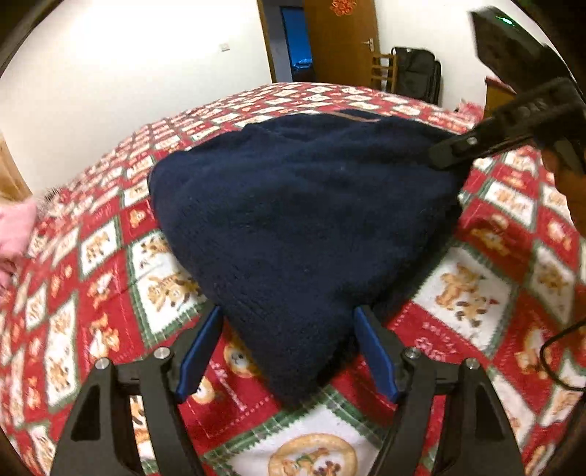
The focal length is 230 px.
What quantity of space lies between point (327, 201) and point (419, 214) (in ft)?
0.203

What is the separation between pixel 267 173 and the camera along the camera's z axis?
161mm

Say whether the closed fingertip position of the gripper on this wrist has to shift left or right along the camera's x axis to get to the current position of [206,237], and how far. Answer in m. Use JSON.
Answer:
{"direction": "left", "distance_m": 0.051}

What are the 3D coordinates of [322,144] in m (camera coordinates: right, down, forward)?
(0.032, -0.091, 0.177)

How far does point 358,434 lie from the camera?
0.087 meters

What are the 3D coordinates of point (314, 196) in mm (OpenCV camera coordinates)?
(18, -35, 142)

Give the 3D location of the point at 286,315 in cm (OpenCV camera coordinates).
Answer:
(0.0, 3.1, 10.3)

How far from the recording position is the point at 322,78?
2.203 meters

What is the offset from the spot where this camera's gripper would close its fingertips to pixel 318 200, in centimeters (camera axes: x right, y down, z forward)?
(2.1, -6.7, 1.0)

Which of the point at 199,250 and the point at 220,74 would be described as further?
the point at 220,74

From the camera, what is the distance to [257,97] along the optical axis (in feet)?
2.478

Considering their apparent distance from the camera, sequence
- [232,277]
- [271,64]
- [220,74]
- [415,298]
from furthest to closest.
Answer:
1. [271,64]
2. [220,74]
3. [415,298]
4. [232,277]

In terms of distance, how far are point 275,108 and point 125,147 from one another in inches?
27.31

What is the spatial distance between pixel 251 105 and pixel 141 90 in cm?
143.6

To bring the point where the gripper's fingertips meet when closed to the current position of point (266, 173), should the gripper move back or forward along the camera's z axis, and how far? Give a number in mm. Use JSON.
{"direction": "forward", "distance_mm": 30}

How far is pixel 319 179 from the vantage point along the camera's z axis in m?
0.150

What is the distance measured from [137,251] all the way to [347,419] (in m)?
0.262

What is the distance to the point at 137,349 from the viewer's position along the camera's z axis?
13.9 cm

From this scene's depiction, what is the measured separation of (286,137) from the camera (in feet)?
0.763

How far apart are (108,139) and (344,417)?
6.818 feet

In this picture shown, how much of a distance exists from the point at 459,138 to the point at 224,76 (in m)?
2.221

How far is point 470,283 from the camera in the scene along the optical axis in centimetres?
13.2

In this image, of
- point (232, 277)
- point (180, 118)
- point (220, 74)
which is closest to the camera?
point (232, 277)

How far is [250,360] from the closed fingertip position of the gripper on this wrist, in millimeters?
43

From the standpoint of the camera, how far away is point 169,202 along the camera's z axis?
6.71 inches

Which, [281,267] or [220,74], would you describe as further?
[220,74]

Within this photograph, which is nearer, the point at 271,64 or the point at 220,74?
the point at 220,74
